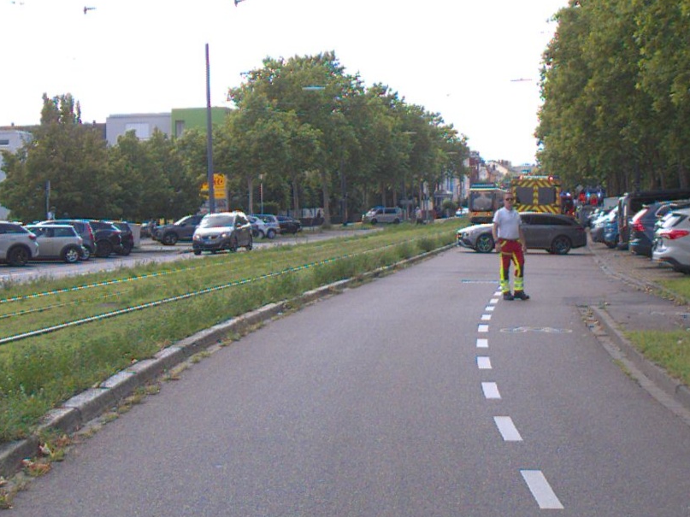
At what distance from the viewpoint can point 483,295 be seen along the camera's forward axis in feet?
80.4

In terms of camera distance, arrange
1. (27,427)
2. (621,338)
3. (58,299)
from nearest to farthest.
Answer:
(27,427)
(621,338)
(58,299)

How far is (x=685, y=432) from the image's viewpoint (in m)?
9.21

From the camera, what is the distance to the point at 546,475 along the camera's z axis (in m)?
7.90

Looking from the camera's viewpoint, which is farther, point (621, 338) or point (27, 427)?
point (621, 338)

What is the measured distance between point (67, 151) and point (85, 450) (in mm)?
67922

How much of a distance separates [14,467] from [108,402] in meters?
2.82

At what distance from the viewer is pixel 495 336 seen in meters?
16.2

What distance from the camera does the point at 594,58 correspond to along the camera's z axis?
165 ft

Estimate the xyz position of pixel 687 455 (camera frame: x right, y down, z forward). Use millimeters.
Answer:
(2062, 1134, 8460)

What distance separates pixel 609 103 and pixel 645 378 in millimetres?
37005

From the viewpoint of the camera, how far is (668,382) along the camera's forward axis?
1182 cm

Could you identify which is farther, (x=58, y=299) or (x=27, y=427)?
(x=58, y=299)

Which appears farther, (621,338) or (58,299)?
(58,299)

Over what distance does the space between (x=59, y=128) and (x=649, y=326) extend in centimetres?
6263

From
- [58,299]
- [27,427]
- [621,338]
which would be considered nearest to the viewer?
[27,427]

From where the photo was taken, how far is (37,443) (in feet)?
28.1

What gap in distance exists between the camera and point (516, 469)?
318 inches

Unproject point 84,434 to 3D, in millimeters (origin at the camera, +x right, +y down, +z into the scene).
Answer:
(-1774, 1141, 9371)

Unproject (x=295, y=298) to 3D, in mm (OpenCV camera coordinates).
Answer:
(-743, 575, 20695)

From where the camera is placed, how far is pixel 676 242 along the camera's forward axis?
28.1 meters

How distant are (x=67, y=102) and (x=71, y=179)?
541 cm

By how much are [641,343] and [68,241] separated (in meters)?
40.0
